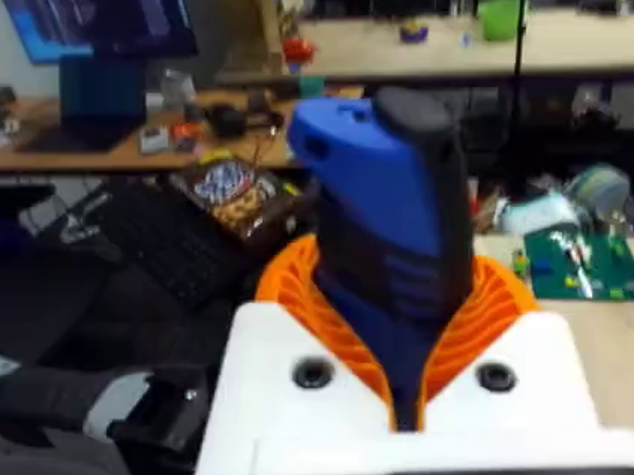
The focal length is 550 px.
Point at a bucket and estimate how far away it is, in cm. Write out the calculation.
Location: (499, 9)
Endpoints: (480, 18), (517, 18)
Span in pixels = 517 - 480 = 37 px
Physical span ~ 16.7 cm
Distance from the camera = focal length * physical span / span in pixels = 550 * 16.7 / 37 = 248.2 cm
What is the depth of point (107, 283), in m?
1.719
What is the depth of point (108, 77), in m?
1.833
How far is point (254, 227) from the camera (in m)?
0.903
